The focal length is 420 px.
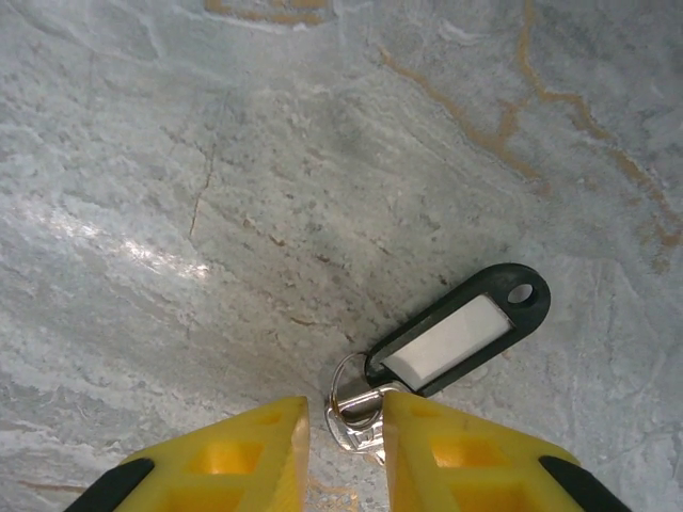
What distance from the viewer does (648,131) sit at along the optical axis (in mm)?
90

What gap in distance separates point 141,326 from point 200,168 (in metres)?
0.041

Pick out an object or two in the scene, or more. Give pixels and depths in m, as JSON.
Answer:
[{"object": "black tag", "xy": [457, 332], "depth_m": 0.100}, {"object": "tabletop", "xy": [213, 160], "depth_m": 0.086}, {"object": "keys", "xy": [359, 425], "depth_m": 0.110}]

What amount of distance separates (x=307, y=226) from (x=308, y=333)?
0.088 feet

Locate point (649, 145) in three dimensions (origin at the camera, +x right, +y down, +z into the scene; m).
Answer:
(0.067, -0.024, 0.091)

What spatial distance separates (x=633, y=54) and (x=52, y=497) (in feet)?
0.581

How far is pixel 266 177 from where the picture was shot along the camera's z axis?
88 mm

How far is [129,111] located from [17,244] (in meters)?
0.039

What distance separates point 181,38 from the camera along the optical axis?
0.078 m

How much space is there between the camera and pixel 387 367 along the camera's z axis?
0.103 meters

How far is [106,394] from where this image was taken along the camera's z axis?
103 mm

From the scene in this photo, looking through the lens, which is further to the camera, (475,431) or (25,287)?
(25,287)

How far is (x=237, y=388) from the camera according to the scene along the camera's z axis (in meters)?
0.105

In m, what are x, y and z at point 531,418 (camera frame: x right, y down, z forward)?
(0.052, 0.045, 0.115)

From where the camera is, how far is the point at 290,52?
0.080 meters

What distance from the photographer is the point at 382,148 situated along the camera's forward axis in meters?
0.087

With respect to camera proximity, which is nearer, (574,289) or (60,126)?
(60,126)
